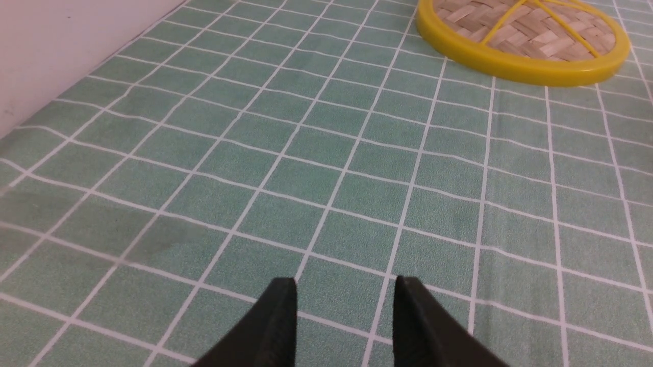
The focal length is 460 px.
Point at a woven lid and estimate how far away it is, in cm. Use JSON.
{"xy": [545, 29], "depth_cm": 46.9}
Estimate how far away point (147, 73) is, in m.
0.416
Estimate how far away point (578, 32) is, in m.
0.473
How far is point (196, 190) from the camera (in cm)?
31.2
